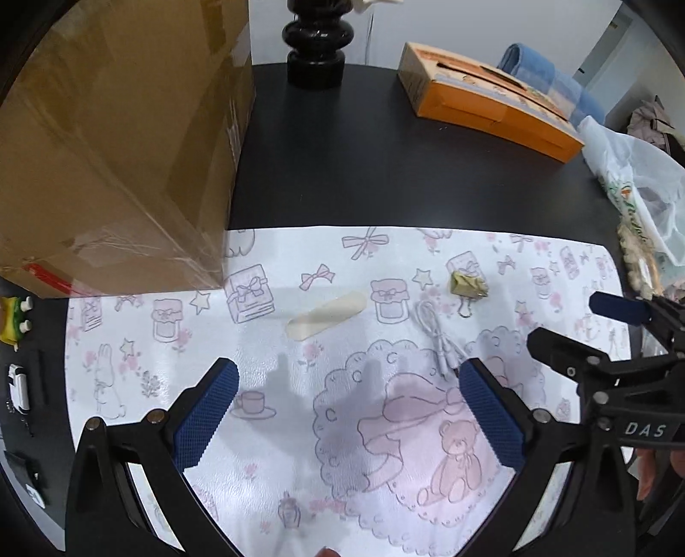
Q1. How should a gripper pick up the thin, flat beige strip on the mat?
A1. Pinch it gently by its long edges.

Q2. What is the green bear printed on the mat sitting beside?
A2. The bear is pink, not green.

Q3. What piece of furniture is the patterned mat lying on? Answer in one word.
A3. Table

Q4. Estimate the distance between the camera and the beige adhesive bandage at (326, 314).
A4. 195 millimetres

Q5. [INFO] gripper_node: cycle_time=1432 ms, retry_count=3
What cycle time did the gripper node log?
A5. 1432 ms

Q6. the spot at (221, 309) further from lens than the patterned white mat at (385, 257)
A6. no

